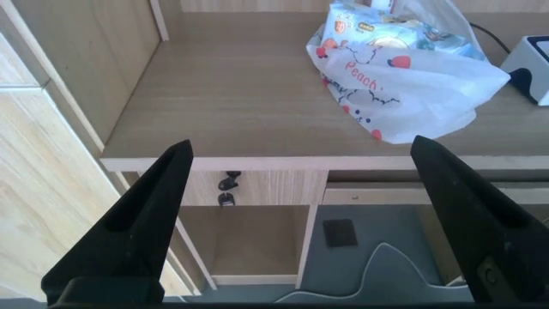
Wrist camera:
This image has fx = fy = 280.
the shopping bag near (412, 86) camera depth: 378mm
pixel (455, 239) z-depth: 97mm
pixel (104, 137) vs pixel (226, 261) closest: Pixel (104, 137)
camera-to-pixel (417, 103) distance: 377mm
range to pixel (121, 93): 432mm
